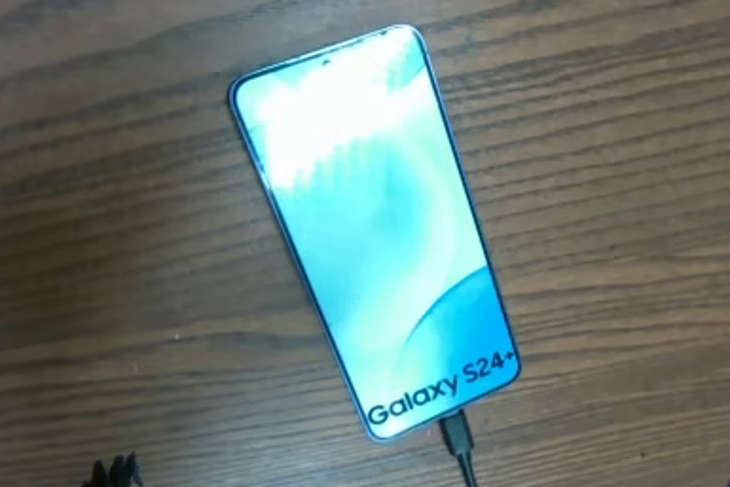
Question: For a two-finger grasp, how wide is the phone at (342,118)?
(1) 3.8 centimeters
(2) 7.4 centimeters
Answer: 2

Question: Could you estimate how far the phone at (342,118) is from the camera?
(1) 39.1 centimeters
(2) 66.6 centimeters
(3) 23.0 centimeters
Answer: 3

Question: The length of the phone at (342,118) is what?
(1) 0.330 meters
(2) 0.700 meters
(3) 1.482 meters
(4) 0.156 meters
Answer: 4

